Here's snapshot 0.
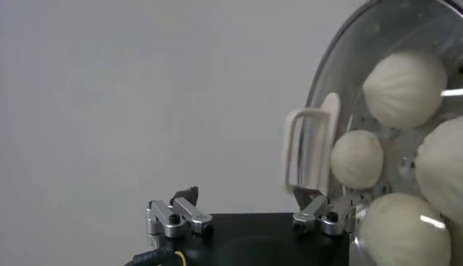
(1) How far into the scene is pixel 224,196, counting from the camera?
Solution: 57.4cm
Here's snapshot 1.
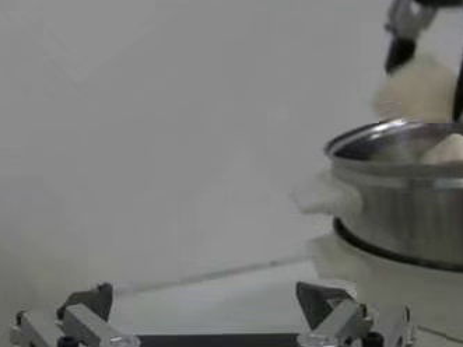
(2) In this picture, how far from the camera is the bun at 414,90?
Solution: 38.8cm
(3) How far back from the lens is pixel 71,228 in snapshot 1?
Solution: 72.6cm
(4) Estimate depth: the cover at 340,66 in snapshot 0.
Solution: 31.5cm
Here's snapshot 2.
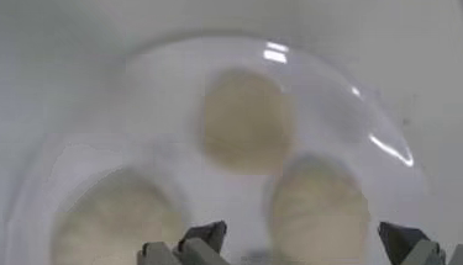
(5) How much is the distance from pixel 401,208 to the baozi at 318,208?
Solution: 7.7cm
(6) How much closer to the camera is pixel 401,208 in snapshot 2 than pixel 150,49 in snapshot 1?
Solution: 35.8cm
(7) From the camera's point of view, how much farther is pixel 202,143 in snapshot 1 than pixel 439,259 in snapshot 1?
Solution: 39.7cm
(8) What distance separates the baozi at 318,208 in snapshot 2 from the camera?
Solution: 32.1cm
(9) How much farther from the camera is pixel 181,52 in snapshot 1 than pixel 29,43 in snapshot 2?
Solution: 37.7cm
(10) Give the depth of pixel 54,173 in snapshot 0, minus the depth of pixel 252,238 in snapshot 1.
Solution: -17.9cm
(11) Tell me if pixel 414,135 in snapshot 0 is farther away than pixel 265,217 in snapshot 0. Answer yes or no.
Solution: Yes
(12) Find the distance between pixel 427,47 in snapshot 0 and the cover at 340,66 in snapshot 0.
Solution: 9.3cm
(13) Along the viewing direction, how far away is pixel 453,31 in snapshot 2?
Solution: 38.9cm
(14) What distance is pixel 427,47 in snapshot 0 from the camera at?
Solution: 24.1cm
